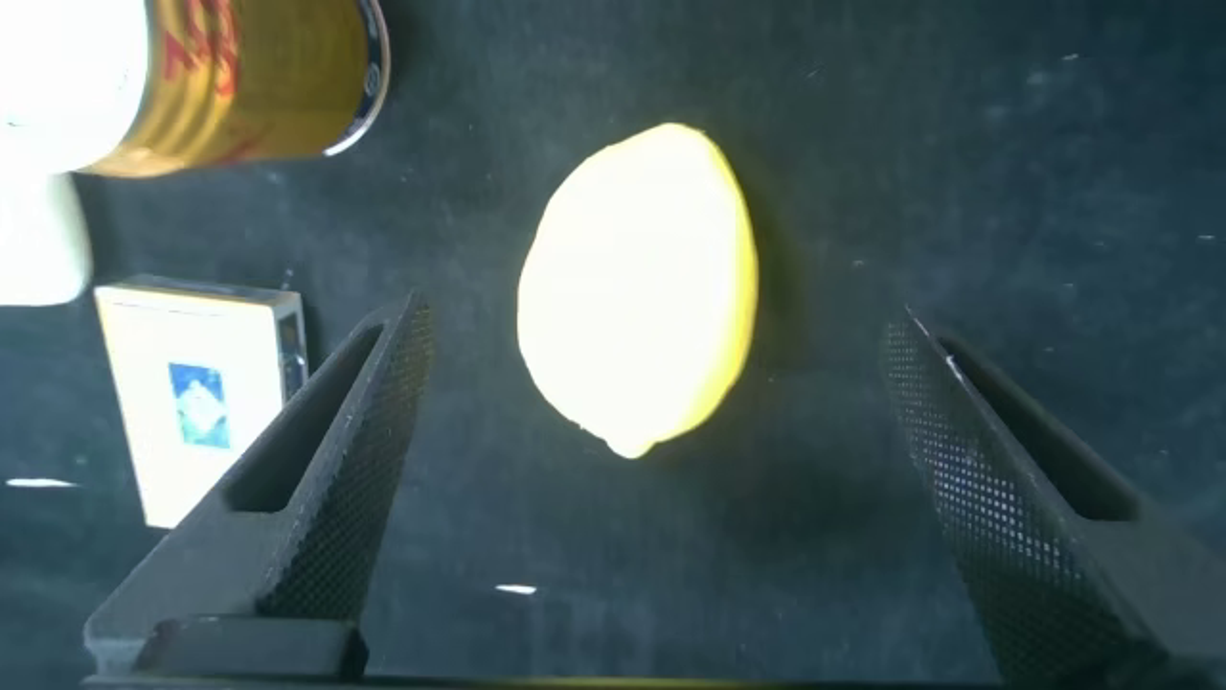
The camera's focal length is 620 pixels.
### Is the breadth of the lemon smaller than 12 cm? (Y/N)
Y

